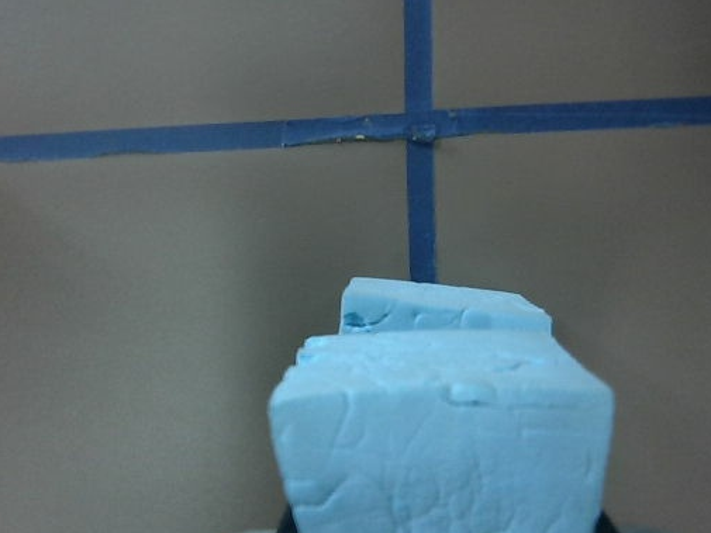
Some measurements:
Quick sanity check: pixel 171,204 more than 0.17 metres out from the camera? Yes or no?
yes
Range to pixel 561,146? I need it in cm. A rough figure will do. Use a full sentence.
Relative to the camera, pixel 561,146 sits at a depth of 23 centimetres.
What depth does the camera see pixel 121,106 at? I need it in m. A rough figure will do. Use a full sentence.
The range from the camera to pixel 121,106 is 0.25 metres.
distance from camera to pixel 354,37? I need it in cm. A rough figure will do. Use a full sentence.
Seen from the camera, pixel 354,37 lies at a depth of 24 centimetres.
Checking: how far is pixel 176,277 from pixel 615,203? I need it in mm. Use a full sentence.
The segment joining pixel 176,277 and pixel 615,203 has a length of 163 millimetres.
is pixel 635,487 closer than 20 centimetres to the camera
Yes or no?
no
